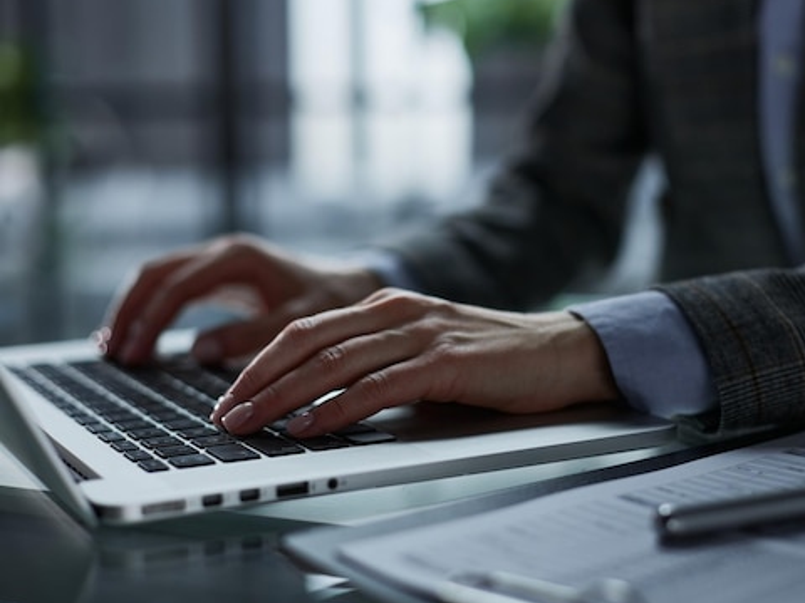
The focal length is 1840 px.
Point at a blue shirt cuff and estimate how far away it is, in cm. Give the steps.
Pixel: (653, 354)
Edges: (606, 300), (701, 412)
Span in pixels = √((701 − 606)² + (412 − 300)²) = 147 px
Physical span ≈ 6.4 cm
Distance from the camera = focal length × physical span / span in pixels = 1840 × 6.4 / 147 = 80.1 cm
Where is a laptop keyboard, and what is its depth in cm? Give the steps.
Pixel: (168, 414)
Edges: (14, 371), (393, 438)
Span in pixels = √((393 − 14)² + (438 − 371)²) = 385 px
Physical span ≈ 17.0 cm
Distance from the camera = focal length × physical span / span in pixels = 1840 × 17.0 / 385 = 81.2 cm
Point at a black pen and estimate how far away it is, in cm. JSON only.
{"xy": [800, 501], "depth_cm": 65.6}
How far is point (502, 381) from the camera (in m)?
0.78
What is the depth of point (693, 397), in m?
0.80
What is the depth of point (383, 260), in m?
1.09
